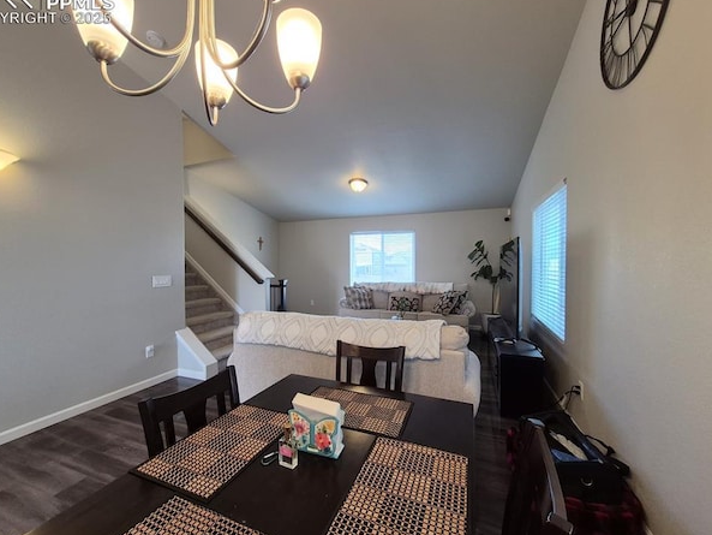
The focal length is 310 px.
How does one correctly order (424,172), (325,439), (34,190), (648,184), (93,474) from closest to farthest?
(325,439) → (648,184) → (93,474) → (34,190) → (424,172)

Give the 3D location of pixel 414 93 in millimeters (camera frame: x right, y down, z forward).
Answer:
(570, -1705, 3052)

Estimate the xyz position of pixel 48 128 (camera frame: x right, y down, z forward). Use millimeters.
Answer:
(-2441, -1103, 2387)

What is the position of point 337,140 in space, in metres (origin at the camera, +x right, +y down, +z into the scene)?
(-0.24, -1.62, 3.93)

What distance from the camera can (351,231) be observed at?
718cm

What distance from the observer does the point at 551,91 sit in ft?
9.56

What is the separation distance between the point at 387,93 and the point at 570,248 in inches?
85.7

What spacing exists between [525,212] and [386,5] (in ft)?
10.6

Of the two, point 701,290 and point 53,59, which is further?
point 53,59

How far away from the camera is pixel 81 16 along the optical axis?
1103mm

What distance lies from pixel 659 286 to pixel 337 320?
1708 mm

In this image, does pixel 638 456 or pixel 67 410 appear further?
pixel 67 410

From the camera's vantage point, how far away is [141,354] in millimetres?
3076

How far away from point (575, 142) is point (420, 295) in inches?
152

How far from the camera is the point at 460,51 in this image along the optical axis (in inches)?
101

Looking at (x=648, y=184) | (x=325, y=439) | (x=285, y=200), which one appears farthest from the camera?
(x=285, y=200)

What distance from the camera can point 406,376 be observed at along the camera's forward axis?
208cm

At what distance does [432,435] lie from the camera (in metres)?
1.09

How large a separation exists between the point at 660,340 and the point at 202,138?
5.45 meters

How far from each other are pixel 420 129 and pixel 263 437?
3521 mm

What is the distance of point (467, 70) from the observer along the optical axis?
9.00 feet

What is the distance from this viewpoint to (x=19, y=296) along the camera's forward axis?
7.31 feet
